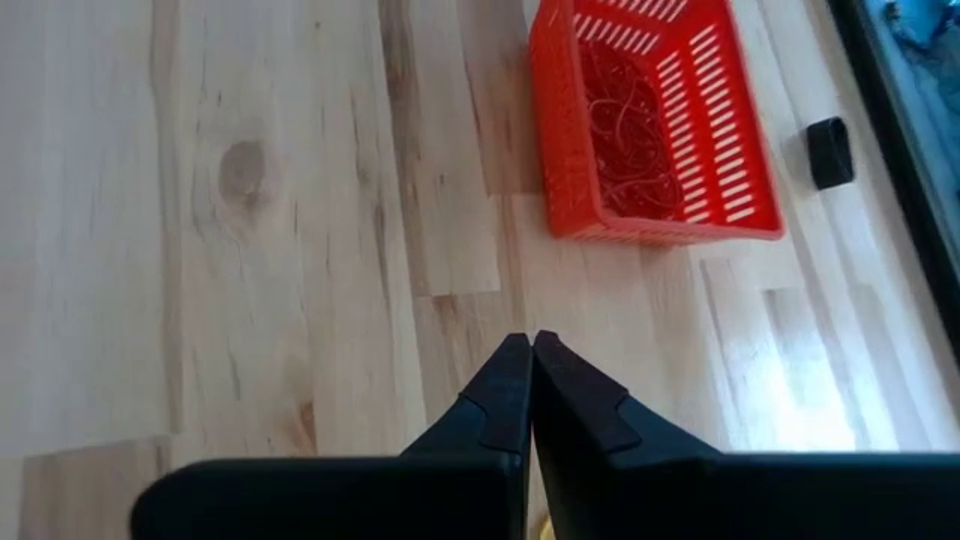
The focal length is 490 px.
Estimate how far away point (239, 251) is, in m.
0.194
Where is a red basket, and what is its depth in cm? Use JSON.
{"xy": [675, 35], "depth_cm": 29.1}
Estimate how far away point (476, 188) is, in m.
0.243
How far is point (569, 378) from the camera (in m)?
0.079
